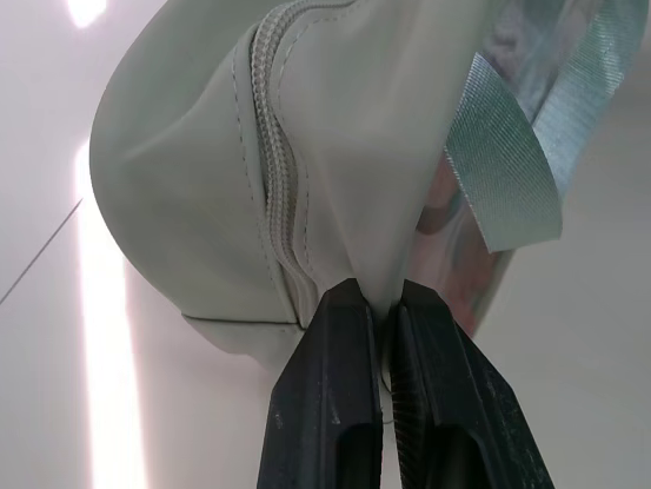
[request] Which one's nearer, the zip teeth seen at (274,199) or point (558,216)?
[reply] The zip teeth seen at (274,199)
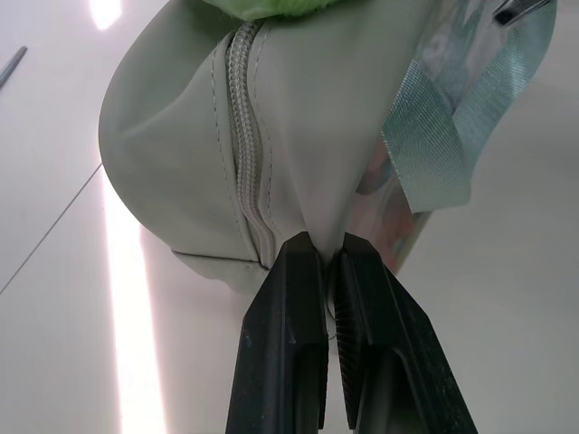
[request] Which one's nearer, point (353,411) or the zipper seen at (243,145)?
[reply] Point (353,411)
